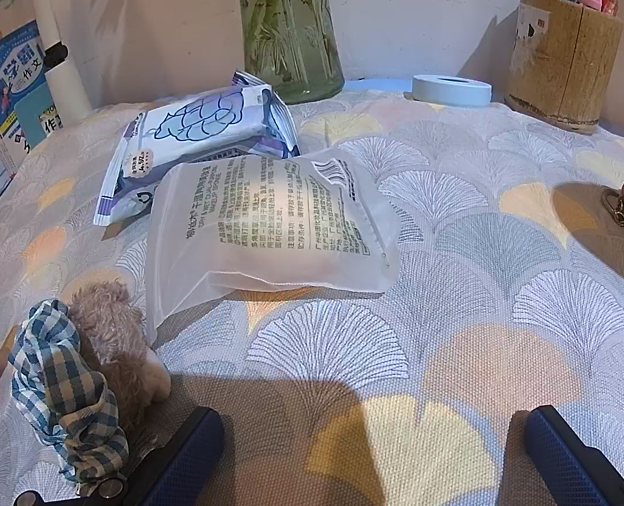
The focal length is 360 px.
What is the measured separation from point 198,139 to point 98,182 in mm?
140

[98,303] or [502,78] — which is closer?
[98,303]

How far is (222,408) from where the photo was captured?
112 millimetres

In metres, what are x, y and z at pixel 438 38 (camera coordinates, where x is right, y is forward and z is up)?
(0.114, 0.295, 0.221)

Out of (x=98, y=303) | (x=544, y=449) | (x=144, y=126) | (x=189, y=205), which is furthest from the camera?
(x=144, y=126)

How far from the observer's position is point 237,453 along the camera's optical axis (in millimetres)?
100

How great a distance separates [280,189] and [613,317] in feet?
0.48

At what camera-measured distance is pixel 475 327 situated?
118 mm

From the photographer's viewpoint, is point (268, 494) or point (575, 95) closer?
point (268, 494)

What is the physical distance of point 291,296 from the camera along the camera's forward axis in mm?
141

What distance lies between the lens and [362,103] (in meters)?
0.27

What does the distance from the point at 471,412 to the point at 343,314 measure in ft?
0.19

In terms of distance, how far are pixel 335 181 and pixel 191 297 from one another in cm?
7.3

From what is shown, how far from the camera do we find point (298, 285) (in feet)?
0.42

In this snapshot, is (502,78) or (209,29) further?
(209,29)

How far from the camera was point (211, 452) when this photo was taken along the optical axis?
0.09m

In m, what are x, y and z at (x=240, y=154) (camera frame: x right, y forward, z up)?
(-0.039, 0.184, 0.053)

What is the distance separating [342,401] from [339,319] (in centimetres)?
3.3

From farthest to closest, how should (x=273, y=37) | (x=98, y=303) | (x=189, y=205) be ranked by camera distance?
(x=273, y=37), (x=189, y=205), (x=98, y=303)

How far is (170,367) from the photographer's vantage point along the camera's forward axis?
126mm

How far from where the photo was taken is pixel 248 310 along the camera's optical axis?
0.459 feet

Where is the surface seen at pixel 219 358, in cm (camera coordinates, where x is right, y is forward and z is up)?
(-3.6, 12.6, -3.8)
